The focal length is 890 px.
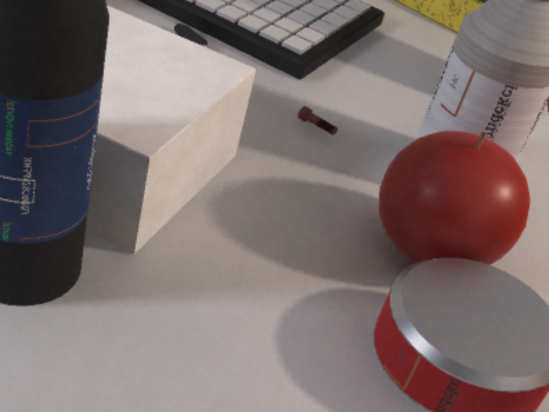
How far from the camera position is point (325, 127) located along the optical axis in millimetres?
584

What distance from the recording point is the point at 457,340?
0.408 metres

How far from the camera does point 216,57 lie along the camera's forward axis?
0.508 m

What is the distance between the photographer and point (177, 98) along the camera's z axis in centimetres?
46.5

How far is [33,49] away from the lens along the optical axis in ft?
1.076

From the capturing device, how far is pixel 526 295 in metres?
0.445

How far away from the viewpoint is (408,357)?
40.9cm

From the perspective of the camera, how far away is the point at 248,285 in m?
0.457
